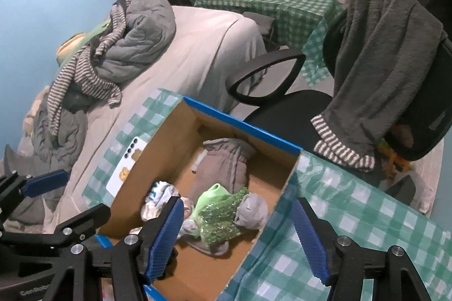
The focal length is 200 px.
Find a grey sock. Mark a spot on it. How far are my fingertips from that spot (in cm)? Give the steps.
Where the fingertips would meet: at (239, 205), depth ≈ 12.9 cm
Grey sock: at (252, 211), depth ≈ 28.1 cm
Forward = object depth − fingertip depth = 28.1 − 12.9 = 15.2 cm
Right of the fingertips ≈ 2.1 cm
Down from the fingertips ≈ 5.2 cm
Distance = √(forward² + right² + down²) = √(15.2² + 2.1² + 5.2²) = 16.2 cm
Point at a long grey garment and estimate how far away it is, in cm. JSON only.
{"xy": [223, 164], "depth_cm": 33.5}
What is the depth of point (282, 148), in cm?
28.3
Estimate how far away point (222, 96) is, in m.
1.10
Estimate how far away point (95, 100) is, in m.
0.96
